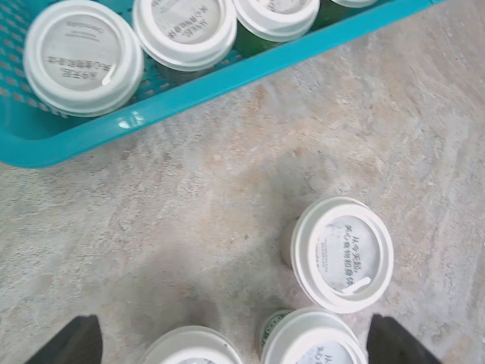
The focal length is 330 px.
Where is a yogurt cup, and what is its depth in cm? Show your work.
Pixel: (337, 242)
Endpoints: (300, 283), (384, 225)
Size in the image = √((384 − 300)² + (283 − 225)²) = 102 px
Physical size ≈ 6.8 cm
Distance from the camera = focal length × physical size / size in the image = 330 × 6.8 / 102 = 22.0 cm
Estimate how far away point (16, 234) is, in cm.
25.2
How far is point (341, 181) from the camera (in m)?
0.31
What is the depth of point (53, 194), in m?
0.26
